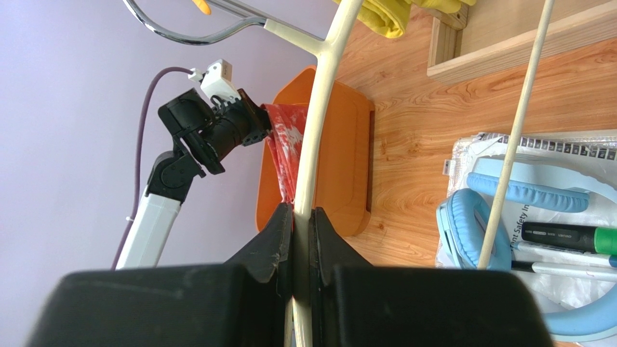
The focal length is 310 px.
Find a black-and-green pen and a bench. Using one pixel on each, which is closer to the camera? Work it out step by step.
Black-and-green pen: pixel (572, 235), depth: about 34.2 cm
Bench: pixel (406, 166), depth: about 61.1 cm
Comparison: 34.2 < 61.1
Answer: black-and-green pen
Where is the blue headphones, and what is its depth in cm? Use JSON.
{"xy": [463, 217], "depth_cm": 37.6}
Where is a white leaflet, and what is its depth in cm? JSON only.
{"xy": [515, 227], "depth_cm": 40.8}
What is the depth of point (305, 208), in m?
0.123
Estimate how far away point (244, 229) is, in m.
0.929
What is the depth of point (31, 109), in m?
0.700
